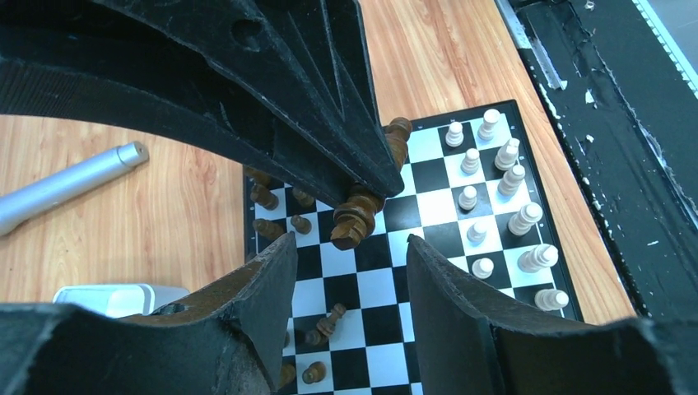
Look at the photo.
- find the forward offset of the board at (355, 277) from the fingertips along the gripper's axis
A rough figure will do. Tell me briefly.
- I'd say 7 centimeters.
- How far do the fingertips need to slide left or right to match up with the silver cylinder? A rough figure will do. Tell me briefly.
- It's 32 centimeters to the left.
- how far forward must the claw go to be level with the silver cylinder
A rough figure will do. Tell me briefly.
- Close to 19 centimeters.
- What distance separates the turned dark brown chessman at (355, 213) from the camera? A rough figure will do. Tell me briefly.
- Around 13 centimeters.
